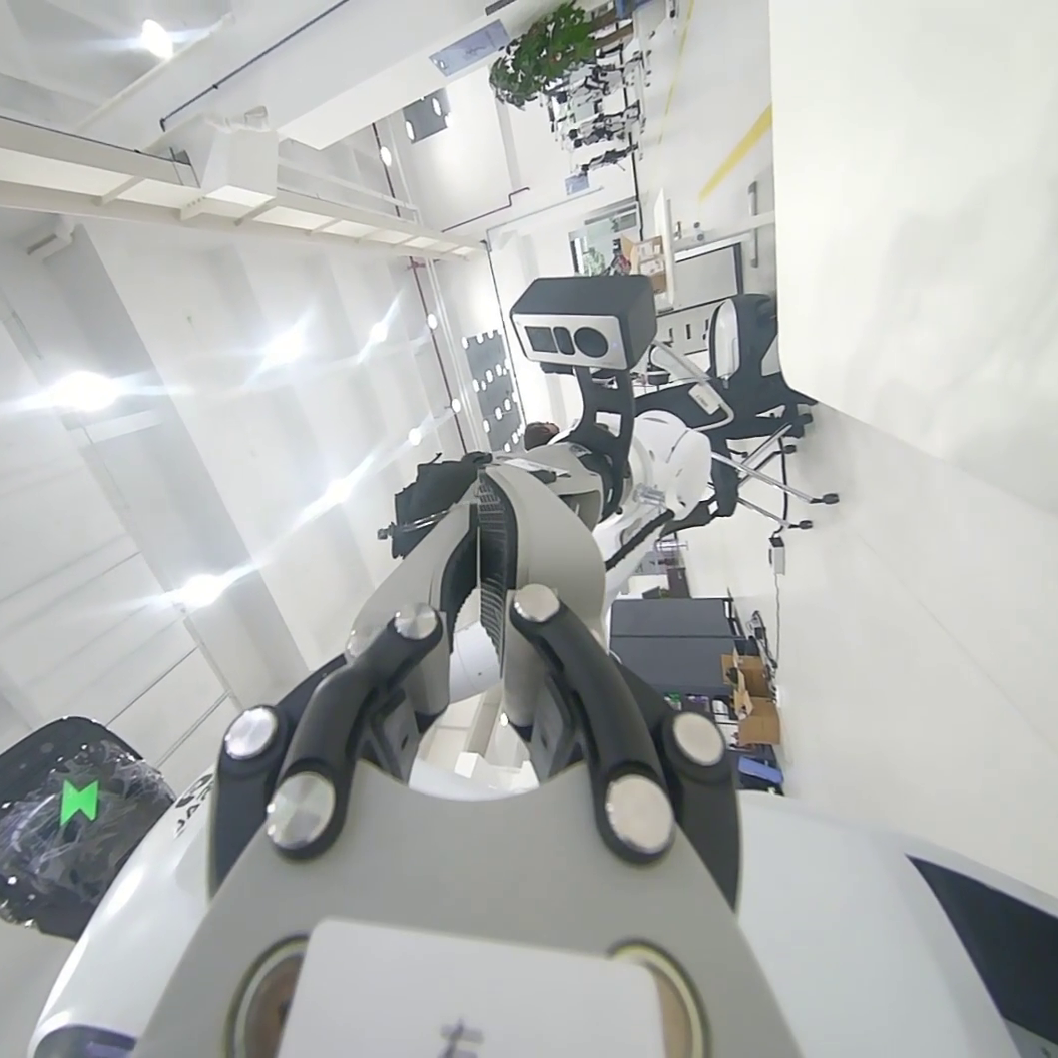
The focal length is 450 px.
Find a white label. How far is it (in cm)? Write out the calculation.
Position in the image: (374, 990)
Opposite edges: (297, 988), (655, 988)
Apparent size = 655 - 297 = 358 px
True size ≈ 3.6 cm
Distance = focal length × true size / apparent size = 450 × 3.6 / 358 = 4.5 cm
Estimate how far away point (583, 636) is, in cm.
8.1
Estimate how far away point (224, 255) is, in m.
5.005
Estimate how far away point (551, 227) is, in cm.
649.9
